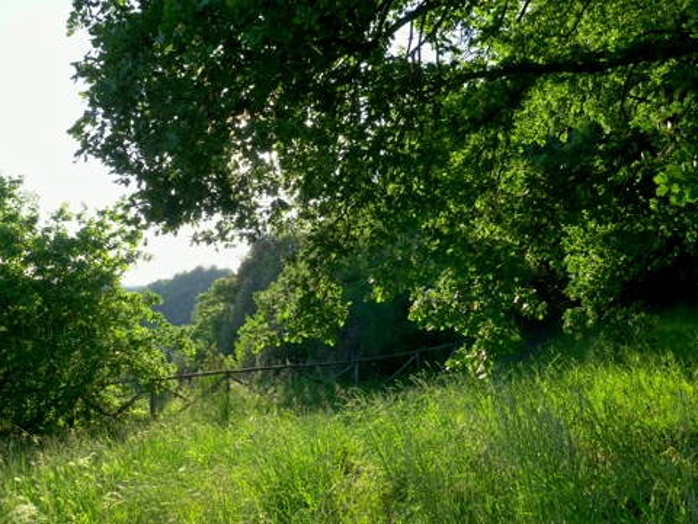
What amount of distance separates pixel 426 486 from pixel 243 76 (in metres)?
2.98

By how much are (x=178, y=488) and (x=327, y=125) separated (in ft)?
10.5

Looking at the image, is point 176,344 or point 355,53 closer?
point 355,53

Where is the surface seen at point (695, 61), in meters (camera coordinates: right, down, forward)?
(2.77, -1.60, 5.44)

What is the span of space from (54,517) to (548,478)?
3897mm

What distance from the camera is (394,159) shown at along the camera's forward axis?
18.1 ft

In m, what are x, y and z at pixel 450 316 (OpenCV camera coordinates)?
(1.07, 0.57, 7.17)

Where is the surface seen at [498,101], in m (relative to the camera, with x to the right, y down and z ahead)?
(1.30, -1.40, 5.93)

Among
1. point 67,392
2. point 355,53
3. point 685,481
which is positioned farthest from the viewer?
point 67,392

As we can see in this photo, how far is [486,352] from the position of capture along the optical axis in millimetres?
7206

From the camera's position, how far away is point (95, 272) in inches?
555

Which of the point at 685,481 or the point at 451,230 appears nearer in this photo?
the point at 685,481

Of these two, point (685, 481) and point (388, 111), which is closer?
point (685, 481)

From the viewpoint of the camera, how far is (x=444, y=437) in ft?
15.8

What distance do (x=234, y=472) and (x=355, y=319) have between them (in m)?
18.4

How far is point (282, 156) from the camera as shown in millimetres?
5636

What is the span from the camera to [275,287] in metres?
7.03

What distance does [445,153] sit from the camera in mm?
6350

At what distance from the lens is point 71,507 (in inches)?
219

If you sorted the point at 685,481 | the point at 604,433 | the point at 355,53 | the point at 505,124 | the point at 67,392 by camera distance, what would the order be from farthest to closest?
the point at 67,392
the point at 505,124
the point at 355,53
the point at 604,433
the point at 685,481

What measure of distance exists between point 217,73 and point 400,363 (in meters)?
18.7

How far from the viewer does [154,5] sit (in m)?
4.61

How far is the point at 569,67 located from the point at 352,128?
202cm
